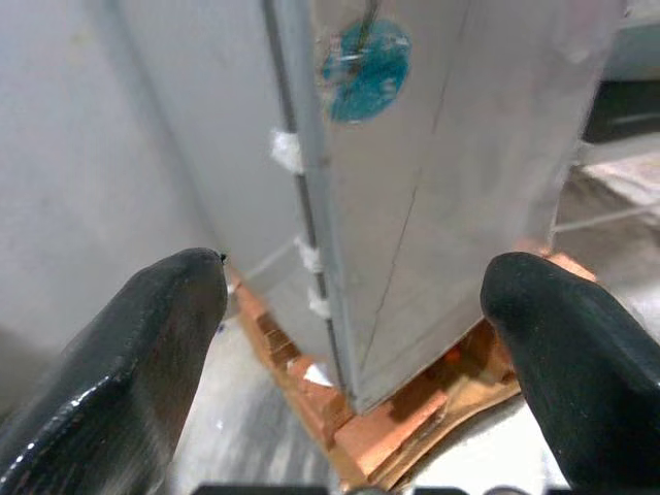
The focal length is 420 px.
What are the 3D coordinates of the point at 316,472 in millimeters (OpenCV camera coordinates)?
(-32, 410, 763)

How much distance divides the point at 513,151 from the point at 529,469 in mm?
577

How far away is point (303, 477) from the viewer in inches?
29.83

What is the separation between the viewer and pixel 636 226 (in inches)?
43.00

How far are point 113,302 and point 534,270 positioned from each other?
81 millimetres

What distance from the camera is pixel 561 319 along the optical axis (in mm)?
74

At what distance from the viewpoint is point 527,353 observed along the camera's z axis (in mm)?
85

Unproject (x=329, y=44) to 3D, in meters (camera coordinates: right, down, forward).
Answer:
(-0.002, -0.120, 0.248)

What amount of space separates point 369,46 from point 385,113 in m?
0.053

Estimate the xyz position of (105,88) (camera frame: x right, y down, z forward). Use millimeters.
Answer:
(-348, -244, 639)

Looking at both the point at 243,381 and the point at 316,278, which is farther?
the point at 243,381

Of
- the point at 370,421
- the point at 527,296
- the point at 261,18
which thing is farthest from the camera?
the point at 370,421

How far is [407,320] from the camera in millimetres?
529

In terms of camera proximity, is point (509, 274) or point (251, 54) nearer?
point (509, 274)

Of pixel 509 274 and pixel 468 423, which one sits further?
pixel 468 423

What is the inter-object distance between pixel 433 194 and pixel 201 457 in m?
0.692

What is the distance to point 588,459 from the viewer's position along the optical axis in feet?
0.217

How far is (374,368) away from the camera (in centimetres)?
54.9

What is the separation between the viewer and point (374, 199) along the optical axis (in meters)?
0.356

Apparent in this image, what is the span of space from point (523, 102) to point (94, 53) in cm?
58.6

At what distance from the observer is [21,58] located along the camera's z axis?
565 mm

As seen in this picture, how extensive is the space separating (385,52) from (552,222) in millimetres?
563

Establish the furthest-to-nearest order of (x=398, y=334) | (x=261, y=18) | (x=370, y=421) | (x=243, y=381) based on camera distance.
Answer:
(x=243, y=381), (x=370, y=421), (x=398, y=334), (x=261, y=18)
